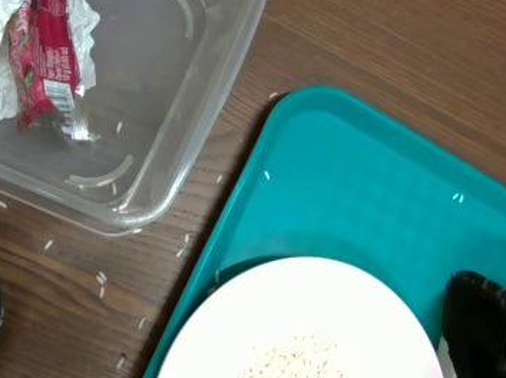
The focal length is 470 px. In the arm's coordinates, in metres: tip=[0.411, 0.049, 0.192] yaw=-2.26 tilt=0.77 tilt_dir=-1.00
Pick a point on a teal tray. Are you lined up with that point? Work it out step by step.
Teal tray: pixel (354, 204)
Spot straight below the gripper: (125, 264)
Error right in the picture: about 0.155 m
Error up in the picture: about 0.041 m
Picture right, in the arm's axes = (cos(yaw), sin(yaw)) = (cos(-2.26), sin(-2.26)) = (-0.636, -0.772)
Picture up, in the arm's axes = (-sin(yaw), cos(yaw)) = (0.772, -0.636)
Move = error right * picture right + error up * picture up = 0.155 * (-0.636, -0.772) + 0.041 * (0.772, -0.636) = (-0.067, -0.146) m
New position = tip + move = (0.411, 0.049) + (-0.067, -0.146) = (0.344, -0.097) m
Distance to move = sqrt((-0.067)^2 + (-0.146)^2) = 0.161 m
Lined up (within 0.02 m)? 0.161 >= 0.02, so no
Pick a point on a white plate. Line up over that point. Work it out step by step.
White plate: pixel (310, 297)
Spot straight below the gripper: (125, 264)
Error right in the picture: about 0.113 m
Error up in the picture: about -0.019 m
Picture right, in the arm's axes = (cos(yaw), sin(yaw)) = (cos(-2.26), sin(-2.26)) = (-0.636, -0.772)
Picture up, in the arm's axes = (-sin(yaw), cos(yaw)) = (0.772, -0.636)
Move = error right * picture right + error up * picture up = 0.113 * (-0.636, -0.772) + (-0.019) * (0.772, -0.636) = (-0.087, -0.075) m
New position = tip + move = (0.411, 0.049) + (-0.087, -0.075) = (0.324, -0.026) m
Distance to move = sqrt((-0.087)^2 + (-0.075)^2) = 0.115 m
Lined up already (within 0.02 m)? 0.115 >= 0.02, so no
